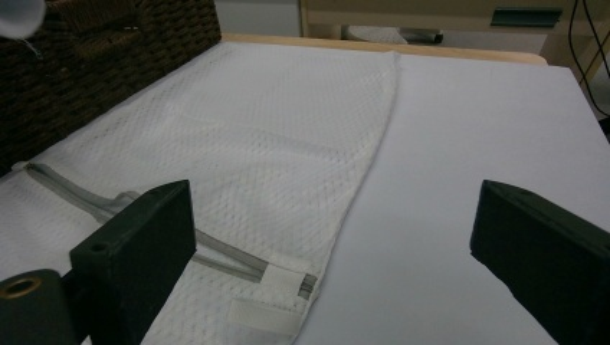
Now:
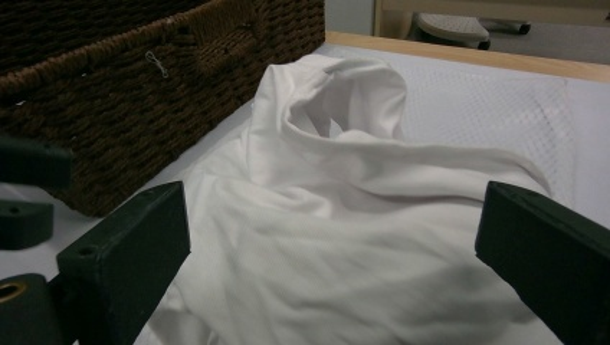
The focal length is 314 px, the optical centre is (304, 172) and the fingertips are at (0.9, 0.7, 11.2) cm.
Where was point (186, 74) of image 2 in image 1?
[64, 57]
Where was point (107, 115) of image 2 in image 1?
out of view
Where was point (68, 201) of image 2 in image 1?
out of view
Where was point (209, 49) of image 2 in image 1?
[89, 38]
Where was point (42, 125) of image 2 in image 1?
out of view
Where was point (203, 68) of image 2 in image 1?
[83, 53]
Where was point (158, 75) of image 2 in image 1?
[32, 56]
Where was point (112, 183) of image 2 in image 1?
out of view
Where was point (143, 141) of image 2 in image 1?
[22, 118]
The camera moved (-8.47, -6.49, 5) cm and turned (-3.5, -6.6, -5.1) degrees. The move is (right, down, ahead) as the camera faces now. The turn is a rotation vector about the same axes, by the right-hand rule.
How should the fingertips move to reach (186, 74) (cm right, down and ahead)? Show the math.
Match in image 1: (64, 57)
Lens distortion: small
Corrected for the turn = (64, 57) rotated by (3.5, 6.6, 5.1) degrees = (123, 26)
Parallax in x = 123 − 186 = -63 px
Pixels from centre = 123 − 304 = -181 px
Depth = (focal length × move right − pixels from centre × move ahead) / parallax = (314 × (-8.47) − (-181) × 5) / (-63) = (-2659.58 − (-905)) / (-63) = -1754.58 / (-63) = 27.9 cm
Right of the camera = (x − centre x) × depth / focal length = (186 − 304) × 27.9 / 314 = -10.5 cm
Down from the camera = (y − centre y) × depth / focal length = (74 − 172) × 27.9 / 314 = -8.7 cm
From the fingertips = (right, down, depth) − fingertips = (-10.5, -8.7, 27.9) − (0.9, 0.7, 11.2) = (-11.4, -9.4, 16.7) cm
Between the fingers? no
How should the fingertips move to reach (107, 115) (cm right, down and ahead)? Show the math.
Match in image 1: out of view, so can't triangulate
Depth by eye ≈ 22.8 cm
Right of the camera ≈ -14.5 cm
Down from the camera ≈ -4.1 cm
From the fingertips = (right, down, depth) − fingertips = (-14.5, -4.1, 22.8) − (0.9, 0.7, 11.2) = (-15.4, -4.8, 11.6) cm
Between the fingers? no
